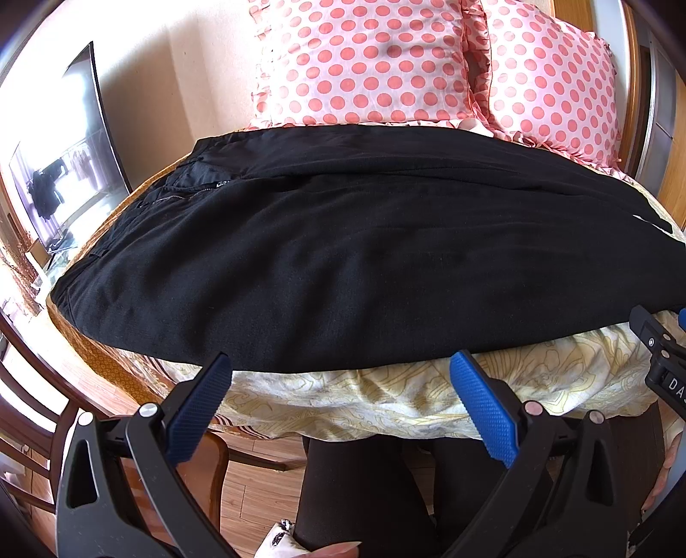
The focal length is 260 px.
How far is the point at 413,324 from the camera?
0.404ft

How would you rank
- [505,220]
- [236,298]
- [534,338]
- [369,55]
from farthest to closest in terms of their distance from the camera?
[369,55]
[505,220]
[236,298]
[534,338]

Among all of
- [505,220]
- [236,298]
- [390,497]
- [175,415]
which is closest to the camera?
[175,415]

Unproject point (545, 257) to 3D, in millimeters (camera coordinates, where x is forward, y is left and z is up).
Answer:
(141, -139, 16)

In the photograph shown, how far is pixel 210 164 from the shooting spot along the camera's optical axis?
0.31 meters

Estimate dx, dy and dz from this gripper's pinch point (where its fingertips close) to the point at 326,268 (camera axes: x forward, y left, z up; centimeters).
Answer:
(2.4, 0.9, 4.2)

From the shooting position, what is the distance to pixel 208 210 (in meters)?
0.20

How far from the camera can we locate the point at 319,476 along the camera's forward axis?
0.851ft

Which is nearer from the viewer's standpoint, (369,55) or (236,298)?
(236,298)

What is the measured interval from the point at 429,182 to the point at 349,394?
0.627 feet

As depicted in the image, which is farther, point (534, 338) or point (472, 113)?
point (472, 113)

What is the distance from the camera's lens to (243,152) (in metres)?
0.35

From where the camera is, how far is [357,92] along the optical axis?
1.323 feet

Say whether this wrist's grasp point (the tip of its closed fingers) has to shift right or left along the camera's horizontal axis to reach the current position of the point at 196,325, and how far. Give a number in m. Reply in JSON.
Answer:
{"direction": "left", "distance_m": 0.083}

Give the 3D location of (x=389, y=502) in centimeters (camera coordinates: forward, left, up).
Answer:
(22.1, -5.4, -25.6)

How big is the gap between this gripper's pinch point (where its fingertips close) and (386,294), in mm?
37

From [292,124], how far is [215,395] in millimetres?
534

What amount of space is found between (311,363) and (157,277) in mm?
133

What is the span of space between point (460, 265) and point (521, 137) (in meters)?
0.45

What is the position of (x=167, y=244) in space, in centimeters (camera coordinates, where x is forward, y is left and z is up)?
(17.8, 14.2, 3.0)

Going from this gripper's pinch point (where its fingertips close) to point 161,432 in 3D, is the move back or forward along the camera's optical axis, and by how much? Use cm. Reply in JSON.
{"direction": "back", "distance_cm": 7.5}

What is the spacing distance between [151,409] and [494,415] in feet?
0.36

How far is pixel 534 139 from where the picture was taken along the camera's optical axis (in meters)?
0.38

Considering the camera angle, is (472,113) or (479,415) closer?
(479,415)

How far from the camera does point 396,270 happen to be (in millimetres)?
148

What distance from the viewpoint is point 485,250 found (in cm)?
15.2

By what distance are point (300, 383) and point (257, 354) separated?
0.03 metres
